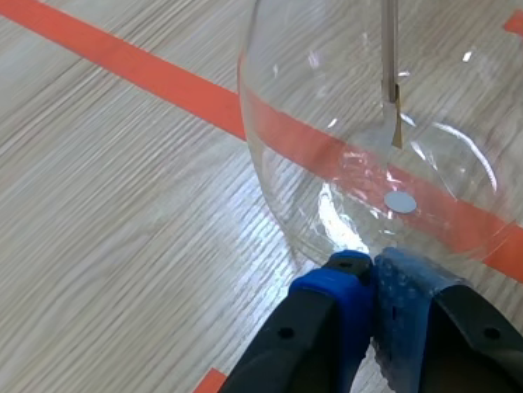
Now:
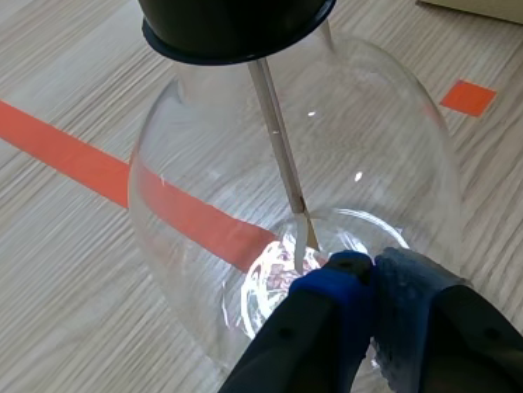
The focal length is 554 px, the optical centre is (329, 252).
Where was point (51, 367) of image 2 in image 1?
[126, 255]
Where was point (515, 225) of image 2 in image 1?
out of view
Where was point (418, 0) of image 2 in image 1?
out of view
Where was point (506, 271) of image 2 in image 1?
out of view
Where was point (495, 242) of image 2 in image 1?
out of view
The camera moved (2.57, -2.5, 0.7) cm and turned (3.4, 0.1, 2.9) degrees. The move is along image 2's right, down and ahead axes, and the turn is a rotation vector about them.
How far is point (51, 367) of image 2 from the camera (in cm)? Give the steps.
Same point in image 1: (126, 255)
Lens distortion: small
With the camera's turn undone = (126, 255) rotated by (-3.4, -0.1, -2.9) degrees = (126, 298)
Disparity in x = 126 - 51 = 75 px
Pixels from centre = 126 - 329 = -203 px
Depth = (focal length × move right - pixels from centre × move ahead) / disparity = (554 × 2.57 - (-203) × 0.7) / 75 = (1423.78 - (-142.1)) / 75 = 1565.88 / 75 = 20.9 cm
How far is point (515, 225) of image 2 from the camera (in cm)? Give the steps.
Same point in image 1: out of view, so can't triangulate
Estimated depth ≈ 20.6 cm
